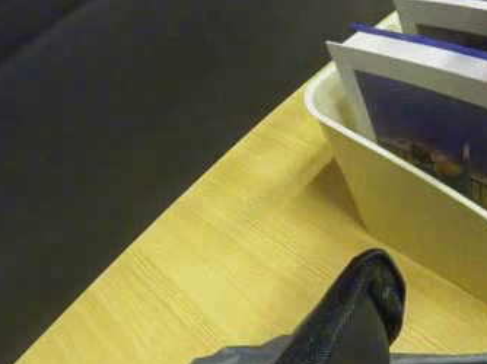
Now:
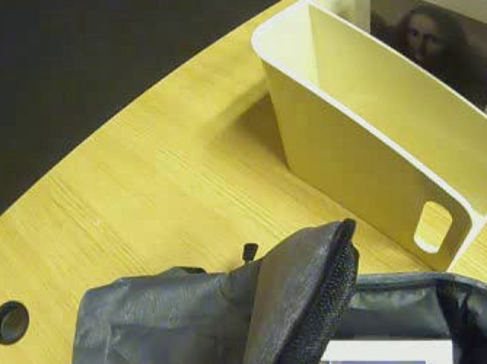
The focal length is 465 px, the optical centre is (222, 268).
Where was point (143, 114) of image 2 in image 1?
[219, 182]
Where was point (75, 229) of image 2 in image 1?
[157, 301]
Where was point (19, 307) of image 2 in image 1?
out of view
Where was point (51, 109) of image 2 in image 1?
[124, 184]
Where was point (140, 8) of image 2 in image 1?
[198, 75]
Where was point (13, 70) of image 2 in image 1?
[79, 148]
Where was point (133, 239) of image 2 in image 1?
[213, 310]
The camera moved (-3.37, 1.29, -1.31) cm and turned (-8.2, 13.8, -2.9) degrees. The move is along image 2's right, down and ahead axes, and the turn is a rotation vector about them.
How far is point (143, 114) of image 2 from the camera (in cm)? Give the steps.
Same point in image 1: (219, 182)
Lens distortion: too large to triangulate
Estimated depth: about 57.8 cm
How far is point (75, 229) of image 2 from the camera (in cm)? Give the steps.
Same point in image 1: (157, 301)
Lens distortion: too large to triangulate
Estimated depth: about 53.7 cm
